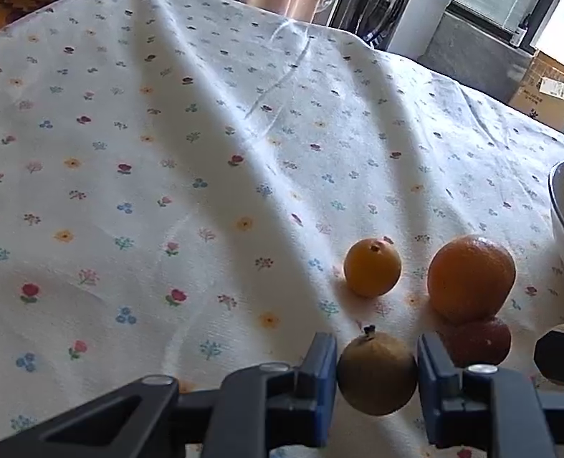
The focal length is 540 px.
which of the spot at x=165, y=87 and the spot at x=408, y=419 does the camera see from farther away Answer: The more distant is the spot at x=165, y=87.
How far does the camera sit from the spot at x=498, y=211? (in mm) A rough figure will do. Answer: It's 324 millimetres away.
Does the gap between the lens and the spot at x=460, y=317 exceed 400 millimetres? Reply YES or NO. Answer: NO
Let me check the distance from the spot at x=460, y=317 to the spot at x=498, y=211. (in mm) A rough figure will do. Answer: About 134 millimetres, straight-line.
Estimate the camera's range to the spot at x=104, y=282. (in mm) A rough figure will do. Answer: Roughly 193 millimetres from the viewpoint.
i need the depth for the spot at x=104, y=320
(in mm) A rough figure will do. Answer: I'd estimate 181 millimetres.
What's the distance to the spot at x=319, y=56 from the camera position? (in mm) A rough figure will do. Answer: Roughly 437 millimetres.
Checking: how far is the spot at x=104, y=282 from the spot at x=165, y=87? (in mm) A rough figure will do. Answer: Looks like 152 millimetres.
